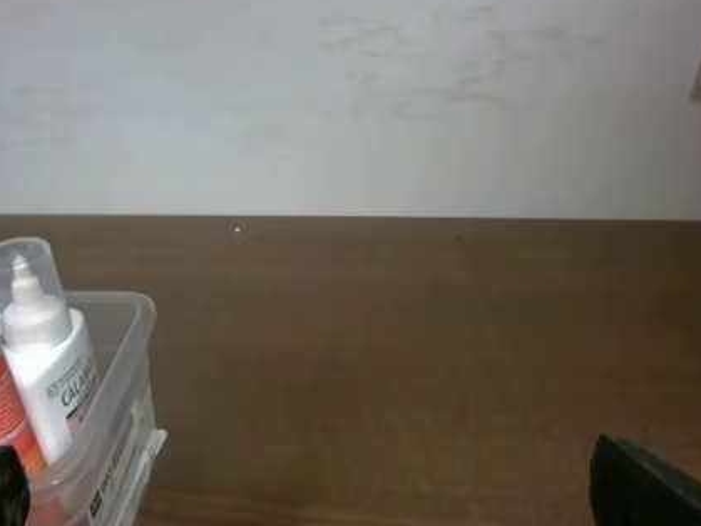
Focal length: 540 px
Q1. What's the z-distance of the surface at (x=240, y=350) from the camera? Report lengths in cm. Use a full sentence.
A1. The distance from the camera to the surface at (x=240, y=350) is 40.1 centimetres.

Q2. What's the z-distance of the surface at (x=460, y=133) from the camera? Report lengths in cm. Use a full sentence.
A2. The distance from the camera to the surface at (x=460, y=133) is 61.0 centimetres.

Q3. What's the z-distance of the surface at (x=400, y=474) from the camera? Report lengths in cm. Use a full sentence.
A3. The distance from the camera to the surface at (x=400, y=474) is 30.7 centimetres.

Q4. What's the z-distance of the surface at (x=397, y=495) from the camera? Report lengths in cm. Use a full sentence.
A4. The distance from the camera to the surface at (x=397, y=495) is 29.5 centimetres.

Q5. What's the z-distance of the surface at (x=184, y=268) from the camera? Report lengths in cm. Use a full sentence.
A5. The distance from the camera to the surface at (x=184, y=268) is 51.0 centimetres.

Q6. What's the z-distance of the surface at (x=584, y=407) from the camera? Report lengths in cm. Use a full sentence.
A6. The distance from the camera to the surface at (x=584, y=407) is 36.3 centimetres.

